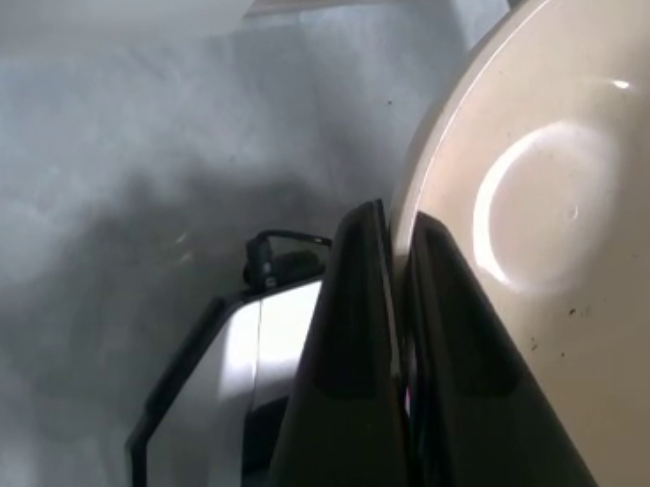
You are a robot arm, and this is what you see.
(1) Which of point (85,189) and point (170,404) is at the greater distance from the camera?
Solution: point (85,189)
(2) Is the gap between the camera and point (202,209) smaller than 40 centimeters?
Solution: no
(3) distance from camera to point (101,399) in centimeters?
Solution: 70.0 centimeters
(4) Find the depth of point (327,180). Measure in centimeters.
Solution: 78.2 centimeters
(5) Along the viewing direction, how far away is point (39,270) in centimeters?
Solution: 66.2 centimeters
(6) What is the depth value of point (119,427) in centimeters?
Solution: 70.7 centimeters
